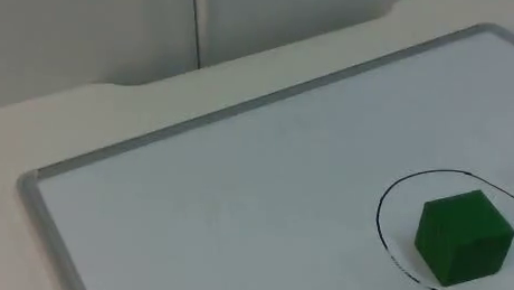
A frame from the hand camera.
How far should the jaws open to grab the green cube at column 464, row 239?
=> The green cube at column 464, row 239 has a width of 3.0 inches.
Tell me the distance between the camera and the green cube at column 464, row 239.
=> The depth of the green cube at column 464, row 239 is 20.2 inches.
